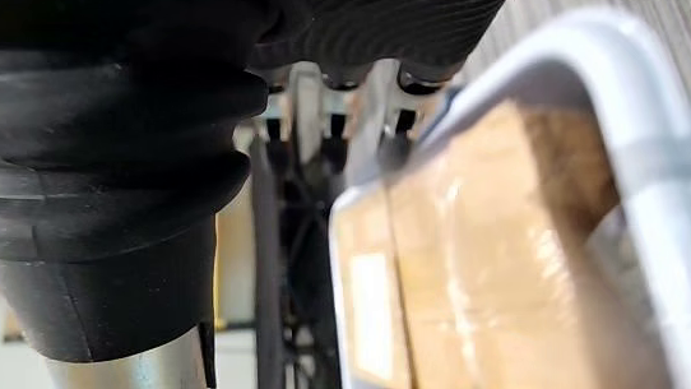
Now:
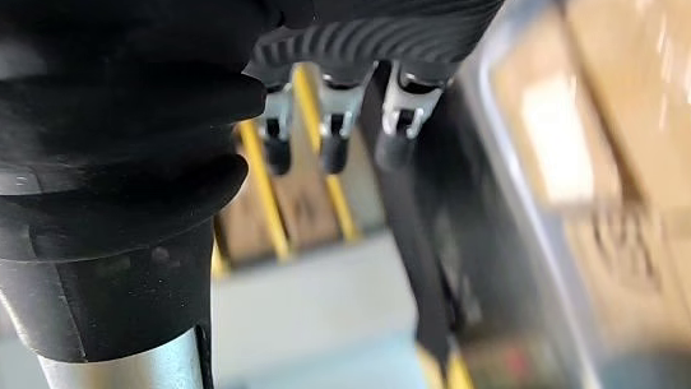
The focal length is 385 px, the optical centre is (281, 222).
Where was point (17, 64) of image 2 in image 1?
on the gripper
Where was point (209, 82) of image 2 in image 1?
on the gripper
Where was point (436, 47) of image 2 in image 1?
on the gripper
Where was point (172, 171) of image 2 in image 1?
on the gripper
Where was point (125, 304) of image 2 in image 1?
on the gripper
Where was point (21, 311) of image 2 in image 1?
on the gripper
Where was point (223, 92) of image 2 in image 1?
on the gripper
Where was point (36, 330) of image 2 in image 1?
on the gripper
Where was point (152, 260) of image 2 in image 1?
on the gripper
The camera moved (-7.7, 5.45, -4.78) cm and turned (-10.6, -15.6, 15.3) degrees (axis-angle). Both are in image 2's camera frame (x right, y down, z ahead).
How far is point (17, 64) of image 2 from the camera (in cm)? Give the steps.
In image 1: it moves with the camera, so can't triangulate
Estimated depth ≈ 4.6 cm
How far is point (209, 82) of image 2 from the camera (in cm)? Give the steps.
In image 1: it moves with the camera, so can't triangulate
Estimated depth ≈ 6.0 cm
